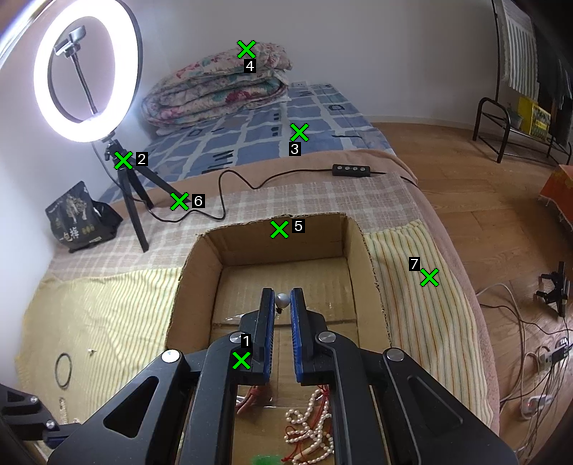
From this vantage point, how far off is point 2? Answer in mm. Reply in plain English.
287 mm.

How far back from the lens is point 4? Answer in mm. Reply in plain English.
Maybe 664 mm.

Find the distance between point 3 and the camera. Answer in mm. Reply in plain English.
I'd say 576 mm.

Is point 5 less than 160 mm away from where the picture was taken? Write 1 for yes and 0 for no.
0

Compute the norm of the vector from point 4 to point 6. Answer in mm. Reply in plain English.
Somewhere around 758 mm.

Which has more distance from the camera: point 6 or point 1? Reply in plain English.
Point 6 is further away.

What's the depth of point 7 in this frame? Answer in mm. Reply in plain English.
Close to 205 mm.

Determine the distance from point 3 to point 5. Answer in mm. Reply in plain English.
Best guess: 453 mm.

